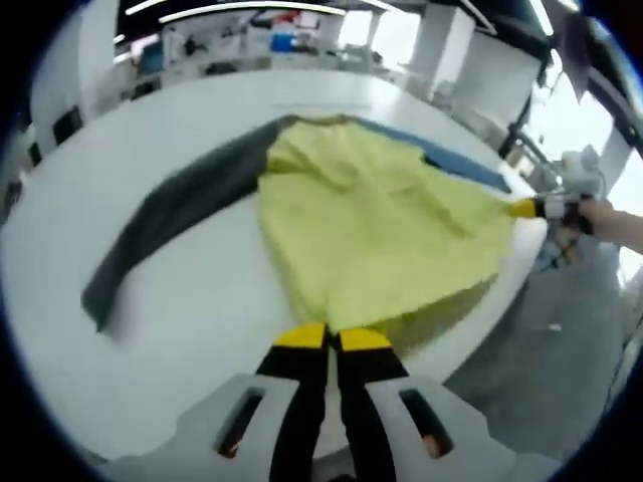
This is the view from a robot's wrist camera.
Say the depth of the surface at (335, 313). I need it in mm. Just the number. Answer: 125
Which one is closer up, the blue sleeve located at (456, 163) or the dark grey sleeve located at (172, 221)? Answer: dark grey sleeve
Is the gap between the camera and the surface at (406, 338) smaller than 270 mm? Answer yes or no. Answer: yes
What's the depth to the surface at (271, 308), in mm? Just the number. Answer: 162
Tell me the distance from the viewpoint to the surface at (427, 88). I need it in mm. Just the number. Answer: 2950
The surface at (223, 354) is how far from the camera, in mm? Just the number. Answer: 130
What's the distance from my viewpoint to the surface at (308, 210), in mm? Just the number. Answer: 223
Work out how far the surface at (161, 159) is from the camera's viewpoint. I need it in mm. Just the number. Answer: 257
